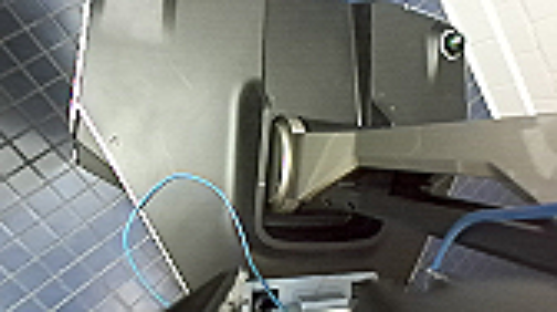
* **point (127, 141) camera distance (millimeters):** 357
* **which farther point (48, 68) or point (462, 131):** point (48, 68)
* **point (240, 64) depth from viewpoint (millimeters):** 415
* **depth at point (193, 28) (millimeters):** 401
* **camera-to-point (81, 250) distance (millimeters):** 625
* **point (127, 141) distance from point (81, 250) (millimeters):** 413
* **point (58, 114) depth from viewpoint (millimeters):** 603
